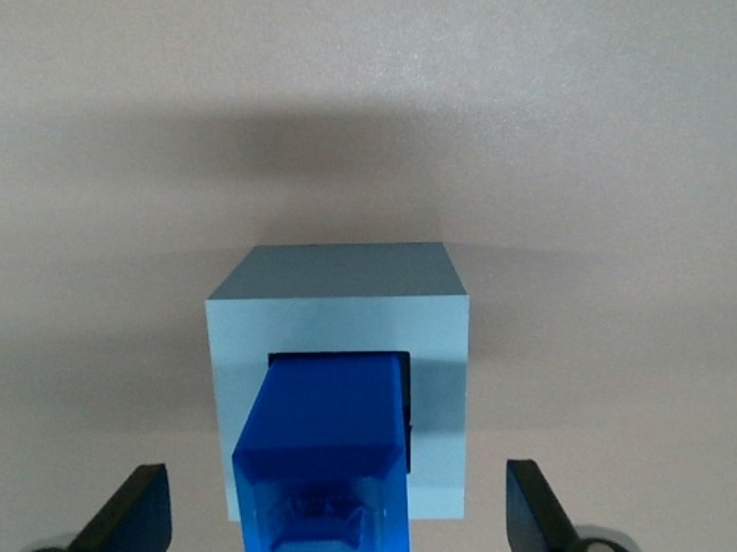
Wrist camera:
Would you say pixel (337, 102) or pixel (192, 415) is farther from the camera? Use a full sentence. Between pixel (192, 415) and pixel (337, 102), the one that lies farther from the camera is pixel (192, 415).
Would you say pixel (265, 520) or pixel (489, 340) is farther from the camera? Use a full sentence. Between pixel (489, 340) and pixel (265, 520), the one that lies farther from the camera is pixel (489, 340).
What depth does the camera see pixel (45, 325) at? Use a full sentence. The depth at pixel (45, 325) is 28.5 cm.
